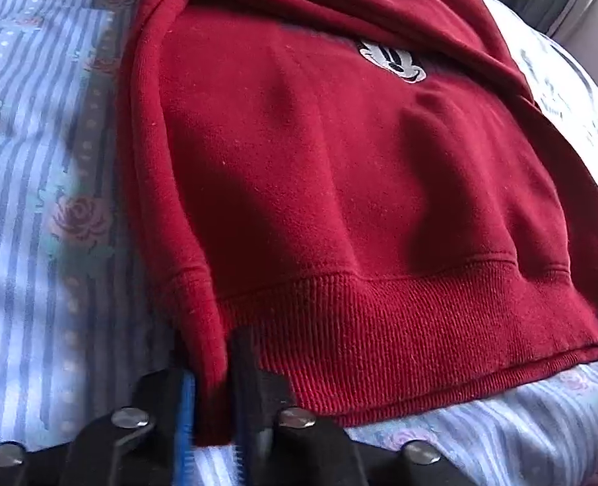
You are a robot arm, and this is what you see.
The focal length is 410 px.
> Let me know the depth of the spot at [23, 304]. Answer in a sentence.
I'd say 0.091m.
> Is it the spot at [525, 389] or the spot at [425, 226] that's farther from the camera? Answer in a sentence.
My answer is the spot at [425, 226].
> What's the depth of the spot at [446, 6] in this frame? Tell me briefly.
Around 0.306m.
